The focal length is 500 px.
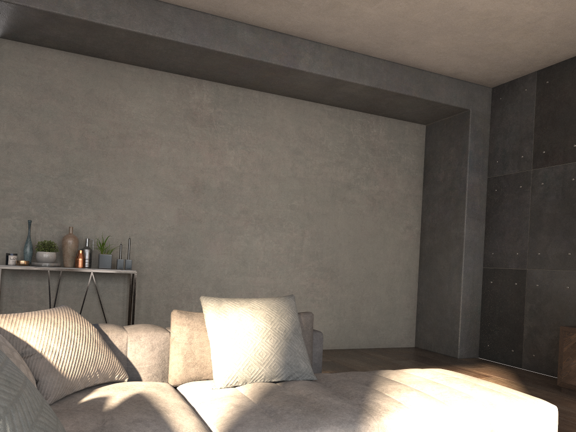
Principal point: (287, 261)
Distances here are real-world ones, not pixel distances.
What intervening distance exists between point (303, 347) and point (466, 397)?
809mm

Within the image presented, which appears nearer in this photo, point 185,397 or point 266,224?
point 185,397

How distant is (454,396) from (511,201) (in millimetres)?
3594

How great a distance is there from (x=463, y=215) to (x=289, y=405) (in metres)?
4.15

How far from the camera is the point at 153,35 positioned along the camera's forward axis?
4065mm

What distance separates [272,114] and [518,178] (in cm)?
269

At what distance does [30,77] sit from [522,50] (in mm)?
4475

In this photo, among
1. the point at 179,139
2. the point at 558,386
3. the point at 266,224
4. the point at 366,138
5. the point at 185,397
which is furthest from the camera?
the point at 366,138

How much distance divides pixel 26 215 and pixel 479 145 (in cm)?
468

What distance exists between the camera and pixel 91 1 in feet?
12.7

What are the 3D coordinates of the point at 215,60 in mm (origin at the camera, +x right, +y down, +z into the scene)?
(-660, -1821, 4499)

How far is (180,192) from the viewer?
492 centimetres

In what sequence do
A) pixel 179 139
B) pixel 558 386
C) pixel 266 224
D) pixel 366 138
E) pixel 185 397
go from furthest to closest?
pixel 366 138 > pixel 266 224 > pixel 179 139 > pixel 558 386 > pixel 185 397

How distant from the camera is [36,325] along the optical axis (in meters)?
2.01

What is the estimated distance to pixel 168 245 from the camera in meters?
4.88

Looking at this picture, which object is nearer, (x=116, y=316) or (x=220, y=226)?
(x=116, y=316)

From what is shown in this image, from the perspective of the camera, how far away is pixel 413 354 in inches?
221

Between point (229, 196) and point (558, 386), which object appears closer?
point (558, 386)

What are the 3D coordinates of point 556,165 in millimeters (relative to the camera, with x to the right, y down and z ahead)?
(2609, -934, 4836)

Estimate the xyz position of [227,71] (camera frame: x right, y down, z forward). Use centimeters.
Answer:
(-58, -182, 475)

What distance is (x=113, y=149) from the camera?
4.65 m

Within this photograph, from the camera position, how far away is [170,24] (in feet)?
13.5

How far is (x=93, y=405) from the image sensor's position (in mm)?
1858
